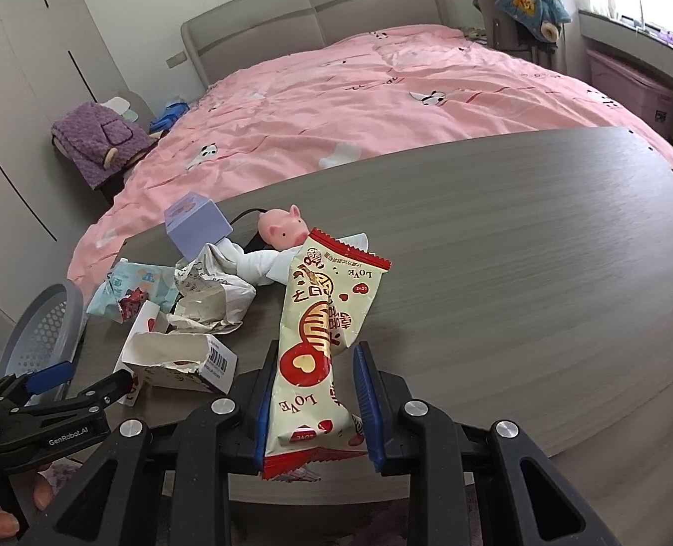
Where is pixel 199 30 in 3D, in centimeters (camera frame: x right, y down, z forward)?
(-93.3, -171.9, 148.5)

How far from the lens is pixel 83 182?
1.284 metres

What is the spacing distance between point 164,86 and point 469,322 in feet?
8.918

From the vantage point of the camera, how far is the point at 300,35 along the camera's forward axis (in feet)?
5.304

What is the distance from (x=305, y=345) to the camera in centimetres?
10.4

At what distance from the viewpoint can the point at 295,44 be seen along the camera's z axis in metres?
1.659

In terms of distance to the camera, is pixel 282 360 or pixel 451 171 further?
pixel 451 171

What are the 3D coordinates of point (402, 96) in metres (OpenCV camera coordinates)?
(0.150, -0.389, 0.587)

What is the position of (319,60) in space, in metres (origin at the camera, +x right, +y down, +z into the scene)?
(-0.070, -1.091, 1.295)

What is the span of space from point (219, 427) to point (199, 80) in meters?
2.568

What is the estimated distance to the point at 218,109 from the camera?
3.491 ft

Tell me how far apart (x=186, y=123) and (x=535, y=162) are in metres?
1.388

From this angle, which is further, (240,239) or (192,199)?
(240,239)

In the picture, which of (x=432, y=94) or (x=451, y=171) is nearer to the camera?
(x=451, y=171)

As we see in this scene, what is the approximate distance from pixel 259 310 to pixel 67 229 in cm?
167.7

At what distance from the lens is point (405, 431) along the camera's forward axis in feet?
0.233

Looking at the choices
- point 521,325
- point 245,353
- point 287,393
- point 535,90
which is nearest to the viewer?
point 287,393

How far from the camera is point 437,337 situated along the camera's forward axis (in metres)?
0.175

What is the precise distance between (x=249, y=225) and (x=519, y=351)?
0.854 ft

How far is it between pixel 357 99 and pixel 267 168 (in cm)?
29.4

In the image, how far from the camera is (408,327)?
185 millimetres

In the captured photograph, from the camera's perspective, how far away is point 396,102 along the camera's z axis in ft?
1.877

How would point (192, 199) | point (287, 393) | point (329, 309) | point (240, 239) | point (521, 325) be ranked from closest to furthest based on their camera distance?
point (287, 393), point (329, 309), point (521, 325), point (192, 199), point (240, 239)
